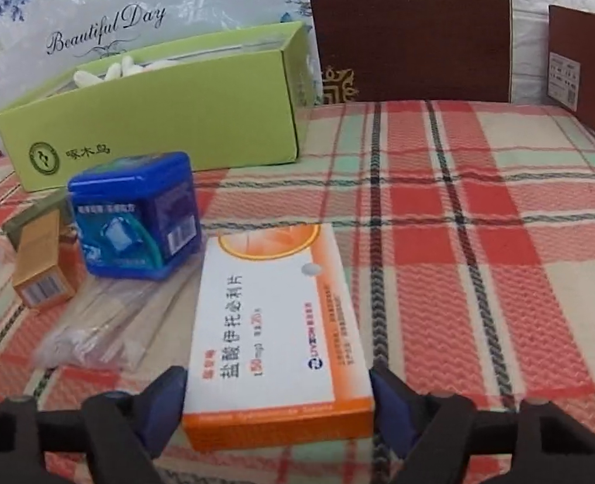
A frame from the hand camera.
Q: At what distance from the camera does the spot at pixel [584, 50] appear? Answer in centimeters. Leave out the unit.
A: 31
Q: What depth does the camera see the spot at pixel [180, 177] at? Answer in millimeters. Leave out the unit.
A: 216
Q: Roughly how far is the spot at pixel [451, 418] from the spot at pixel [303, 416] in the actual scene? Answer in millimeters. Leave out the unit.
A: 46
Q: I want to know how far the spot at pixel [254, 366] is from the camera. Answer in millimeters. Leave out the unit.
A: 131
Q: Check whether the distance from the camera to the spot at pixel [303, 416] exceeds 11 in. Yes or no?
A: No.
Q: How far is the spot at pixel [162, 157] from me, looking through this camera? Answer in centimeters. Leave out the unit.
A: 22
